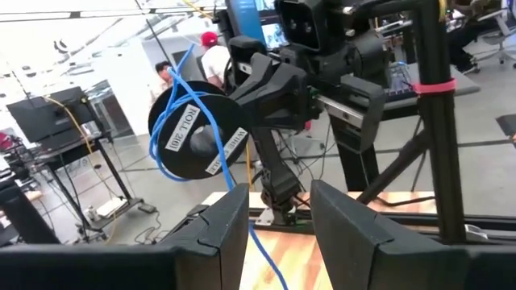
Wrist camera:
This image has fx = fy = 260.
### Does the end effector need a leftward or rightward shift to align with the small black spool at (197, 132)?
Hmm, left.

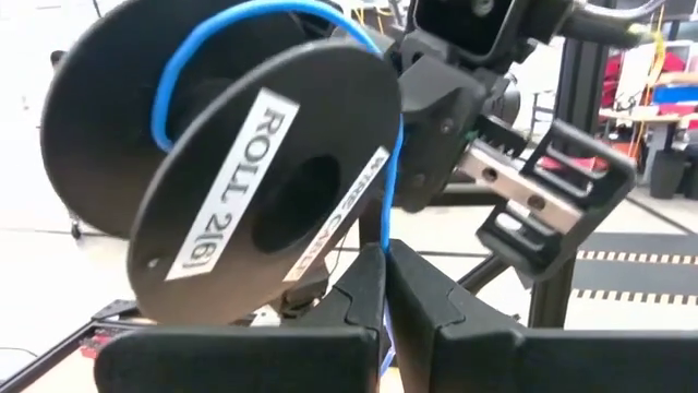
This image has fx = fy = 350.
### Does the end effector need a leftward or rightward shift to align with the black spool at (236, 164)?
Hmm, left.

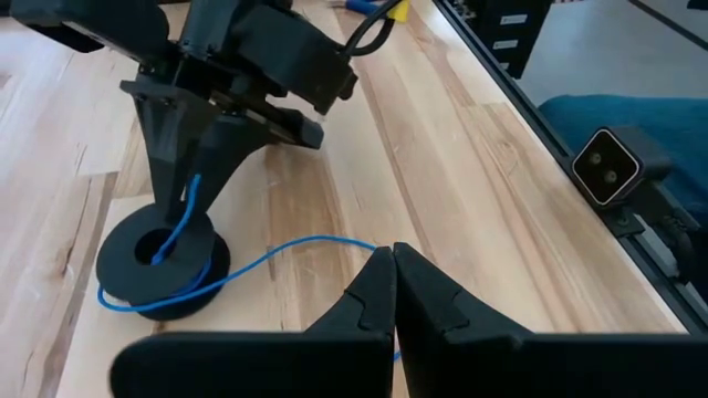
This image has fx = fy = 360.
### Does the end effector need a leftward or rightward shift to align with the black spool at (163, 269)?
Hmm, left.

